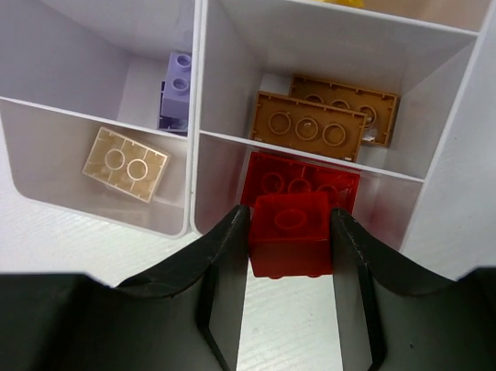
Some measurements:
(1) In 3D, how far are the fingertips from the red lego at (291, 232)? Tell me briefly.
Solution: About 2.2 centimeters from the red lego at (291, 232).
